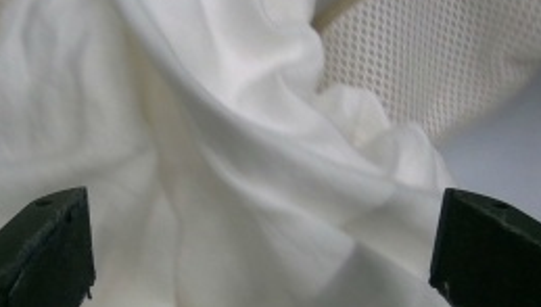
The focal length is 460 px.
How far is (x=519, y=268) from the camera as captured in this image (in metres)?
0.082

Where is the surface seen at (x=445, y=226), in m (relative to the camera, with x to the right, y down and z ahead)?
(0.037, 0.016, 0.100)

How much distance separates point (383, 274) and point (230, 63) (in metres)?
0.098

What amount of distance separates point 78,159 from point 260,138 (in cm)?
7.2

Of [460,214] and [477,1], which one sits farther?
[477,1]

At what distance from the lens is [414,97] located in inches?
9.04

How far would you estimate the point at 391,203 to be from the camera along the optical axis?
17.3 cm

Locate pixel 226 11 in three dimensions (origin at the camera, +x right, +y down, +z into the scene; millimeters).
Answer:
(-17, -53, 174)

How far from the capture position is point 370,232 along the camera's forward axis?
0.576 ft

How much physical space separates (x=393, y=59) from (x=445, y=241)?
0.142m

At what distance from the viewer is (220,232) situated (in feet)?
0.580

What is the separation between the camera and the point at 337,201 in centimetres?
17.1

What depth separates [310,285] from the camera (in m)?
0.170

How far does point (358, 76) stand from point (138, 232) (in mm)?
123

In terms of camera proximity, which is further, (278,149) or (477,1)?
(477,1)

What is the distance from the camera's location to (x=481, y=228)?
91 millimetres

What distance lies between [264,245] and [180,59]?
0.074 m

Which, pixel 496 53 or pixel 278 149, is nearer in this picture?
pixel 278 149

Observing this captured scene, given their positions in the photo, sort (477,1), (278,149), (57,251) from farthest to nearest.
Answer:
(477,1)
(278,149)
(57,251)

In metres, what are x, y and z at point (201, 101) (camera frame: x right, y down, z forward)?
(-0.024, -0.018, 0.157)

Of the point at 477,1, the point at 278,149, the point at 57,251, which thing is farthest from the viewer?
the point at 477,1

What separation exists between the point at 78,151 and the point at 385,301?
13.1cm

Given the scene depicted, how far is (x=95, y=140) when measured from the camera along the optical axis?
0.172m
